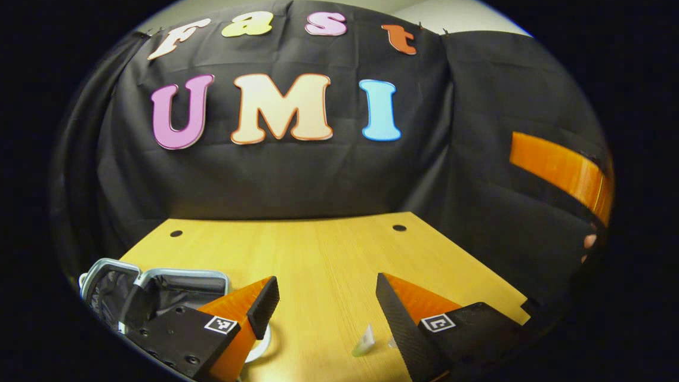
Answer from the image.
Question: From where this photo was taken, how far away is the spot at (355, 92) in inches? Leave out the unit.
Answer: 24.1

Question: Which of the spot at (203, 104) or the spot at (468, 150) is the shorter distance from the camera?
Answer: spot at (203, 104)

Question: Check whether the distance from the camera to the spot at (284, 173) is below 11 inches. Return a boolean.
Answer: false

